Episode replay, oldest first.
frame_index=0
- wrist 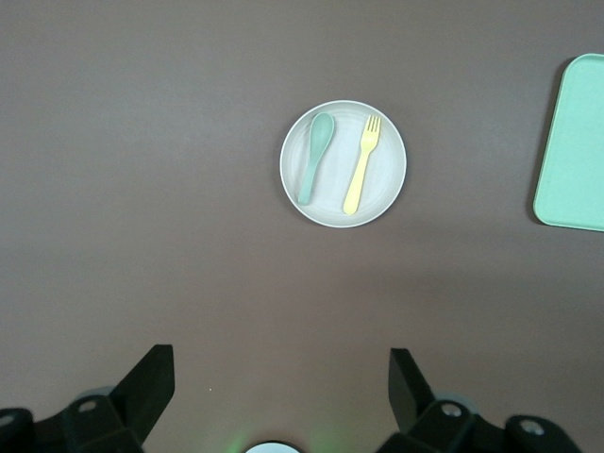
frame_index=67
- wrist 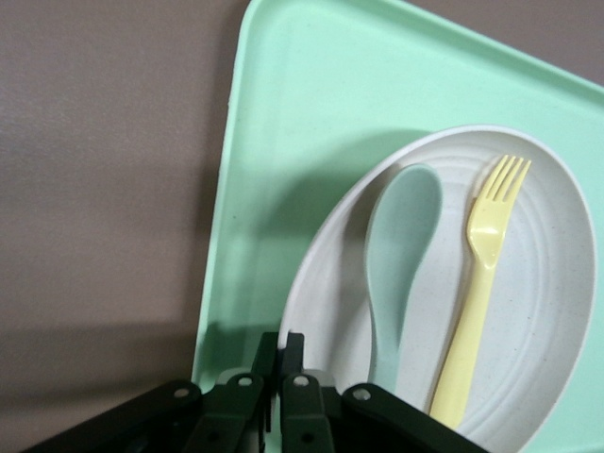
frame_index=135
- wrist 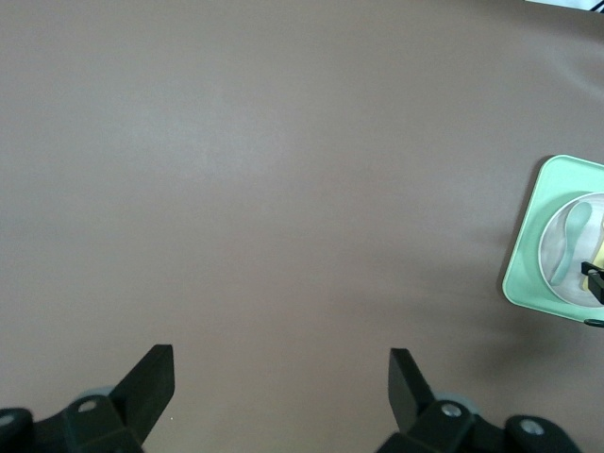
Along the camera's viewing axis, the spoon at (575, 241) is 608 mm out.
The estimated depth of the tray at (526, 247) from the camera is 626 mm.
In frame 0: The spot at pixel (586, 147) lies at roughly 571 mm from the camera.
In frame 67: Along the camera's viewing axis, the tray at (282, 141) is 160 mm out.
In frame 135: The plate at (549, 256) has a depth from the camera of 616 mm.
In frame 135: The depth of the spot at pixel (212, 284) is 646 mm.
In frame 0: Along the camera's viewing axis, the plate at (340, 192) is 604 mm out.
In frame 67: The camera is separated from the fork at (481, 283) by 196 mm.
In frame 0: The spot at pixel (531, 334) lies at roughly 633 mm from the camera.
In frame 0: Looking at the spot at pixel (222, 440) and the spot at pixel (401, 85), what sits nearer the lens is the spot at pixel (401, 85).
